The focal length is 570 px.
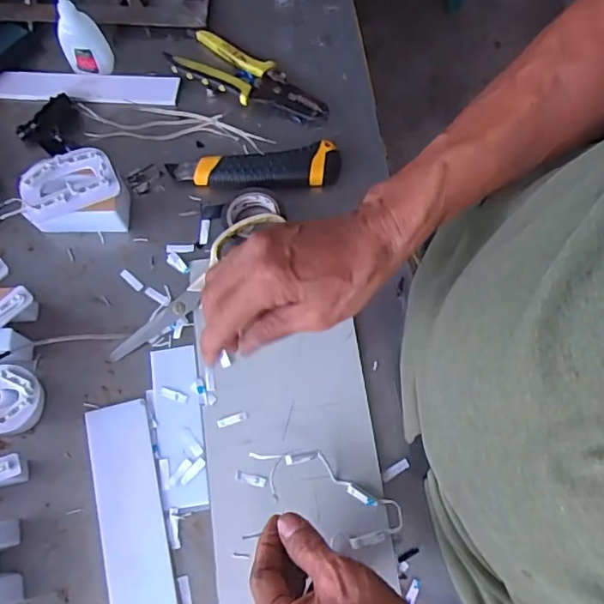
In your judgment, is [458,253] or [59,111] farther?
[59,111]

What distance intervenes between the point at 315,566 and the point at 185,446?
0.163m

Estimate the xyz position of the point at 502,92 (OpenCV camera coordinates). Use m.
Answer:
(0.123, -0.129, 0.352)

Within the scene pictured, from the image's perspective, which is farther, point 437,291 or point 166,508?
point 166,508

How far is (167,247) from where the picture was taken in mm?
533

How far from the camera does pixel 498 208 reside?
36.7 cm

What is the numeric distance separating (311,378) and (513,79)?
273 mm

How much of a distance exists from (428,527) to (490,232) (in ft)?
0.802

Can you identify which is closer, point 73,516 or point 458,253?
point 458,253

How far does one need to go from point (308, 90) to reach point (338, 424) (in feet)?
1.081

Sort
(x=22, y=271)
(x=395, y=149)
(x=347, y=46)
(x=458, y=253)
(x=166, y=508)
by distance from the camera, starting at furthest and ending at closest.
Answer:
(x=395, y=149)
(x=347, y=46)
(x=22, y=271)
(x=166, y=508)
(x=458, y=253)

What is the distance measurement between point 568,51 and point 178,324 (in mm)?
359

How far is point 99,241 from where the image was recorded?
21.28 inches

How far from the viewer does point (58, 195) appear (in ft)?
1.629

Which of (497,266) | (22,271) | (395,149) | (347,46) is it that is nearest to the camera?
(497,266)

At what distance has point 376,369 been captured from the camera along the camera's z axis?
496 mm

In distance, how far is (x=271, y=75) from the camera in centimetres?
57.8

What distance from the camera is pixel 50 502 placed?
469 millimetres

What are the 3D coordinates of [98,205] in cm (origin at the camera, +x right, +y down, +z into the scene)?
(-17.9, -8.5, 50.3)

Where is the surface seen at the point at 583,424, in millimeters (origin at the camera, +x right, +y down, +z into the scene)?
(120, 52, 244)

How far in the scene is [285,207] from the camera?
1.785 ft

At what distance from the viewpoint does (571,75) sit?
0.340 m

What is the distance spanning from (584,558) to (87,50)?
57.9 cm
